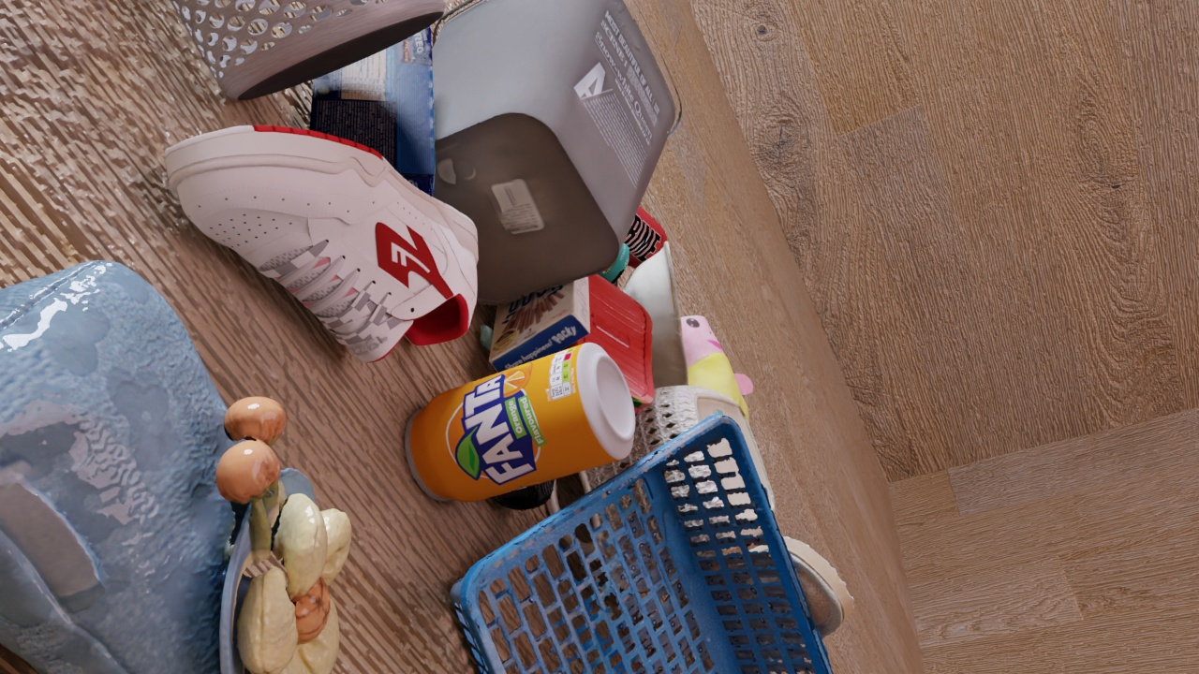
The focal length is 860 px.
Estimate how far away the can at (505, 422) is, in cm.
57.5
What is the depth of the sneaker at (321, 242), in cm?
51.8
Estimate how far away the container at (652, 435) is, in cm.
81.4
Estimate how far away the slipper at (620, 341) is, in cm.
75.8
